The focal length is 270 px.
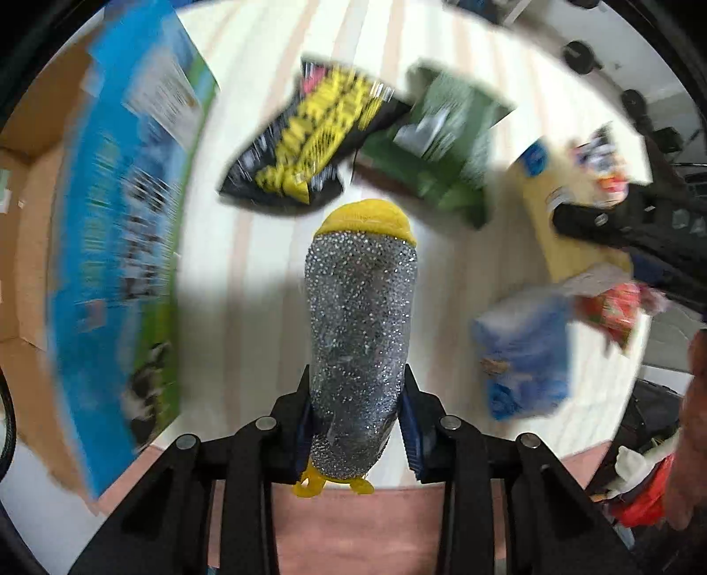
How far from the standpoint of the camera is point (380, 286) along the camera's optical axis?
0.252 feet

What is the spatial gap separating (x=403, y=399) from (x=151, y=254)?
0.502ft

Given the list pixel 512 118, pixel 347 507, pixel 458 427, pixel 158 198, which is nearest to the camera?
pixel 458 427

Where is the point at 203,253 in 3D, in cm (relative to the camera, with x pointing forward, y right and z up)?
(14.5, -9.4, 2.7)

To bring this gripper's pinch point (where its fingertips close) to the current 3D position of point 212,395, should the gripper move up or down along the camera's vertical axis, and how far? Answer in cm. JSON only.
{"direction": "down", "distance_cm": 3.1}

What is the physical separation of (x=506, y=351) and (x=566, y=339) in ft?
0.159

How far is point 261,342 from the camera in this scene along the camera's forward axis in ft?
0.498

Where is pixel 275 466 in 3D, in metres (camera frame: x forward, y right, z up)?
(0.061, -0.022, -0.046)

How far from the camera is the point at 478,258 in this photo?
153 mm

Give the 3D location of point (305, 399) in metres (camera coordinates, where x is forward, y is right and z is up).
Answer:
(0.091, -0.018, -0.037)

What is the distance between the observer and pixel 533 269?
15.7 centimetres

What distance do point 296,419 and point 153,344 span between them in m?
0.118

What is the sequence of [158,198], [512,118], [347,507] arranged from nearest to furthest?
[158,198] < [512,118] < [347,507]

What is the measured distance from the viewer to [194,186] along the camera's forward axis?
0.139 meters

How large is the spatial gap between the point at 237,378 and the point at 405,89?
217 mm

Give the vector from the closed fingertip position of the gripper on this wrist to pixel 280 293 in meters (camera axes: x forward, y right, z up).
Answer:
(0.019, -0.043, 0.037)

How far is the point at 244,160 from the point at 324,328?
4.53 inches

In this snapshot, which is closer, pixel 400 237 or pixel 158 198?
pixel 400 237

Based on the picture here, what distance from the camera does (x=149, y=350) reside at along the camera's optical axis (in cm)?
12.6

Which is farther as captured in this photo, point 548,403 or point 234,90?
point 548,403

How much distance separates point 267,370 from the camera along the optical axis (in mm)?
153

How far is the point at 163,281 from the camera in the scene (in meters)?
0.136

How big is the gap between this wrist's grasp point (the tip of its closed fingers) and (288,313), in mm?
51

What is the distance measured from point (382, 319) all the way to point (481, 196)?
10.9 cm

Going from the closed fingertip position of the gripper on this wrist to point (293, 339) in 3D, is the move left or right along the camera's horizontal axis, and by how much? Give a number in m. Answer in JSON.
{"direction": "left", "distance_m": 0.036}

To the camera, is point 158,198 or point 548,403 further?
point 548,403

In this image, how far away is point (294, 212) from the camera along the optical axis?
0.147 m
